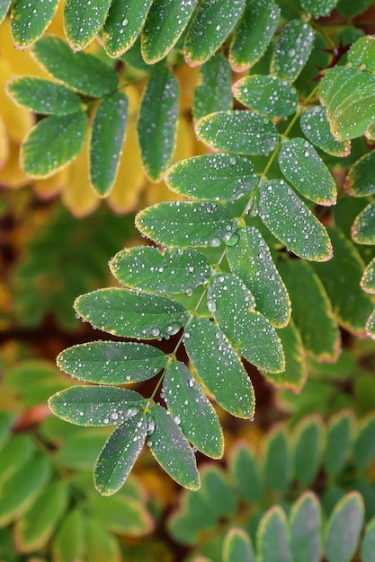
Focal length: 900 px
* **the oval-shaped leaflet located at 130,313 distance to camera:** 22.5 centimeters
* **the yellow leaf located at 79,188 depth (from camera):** 32.8 centimeters
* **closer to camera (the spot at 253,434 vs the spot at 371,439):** The spot at 371,439
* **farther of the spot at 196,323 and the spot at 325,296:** The spot at 325,296
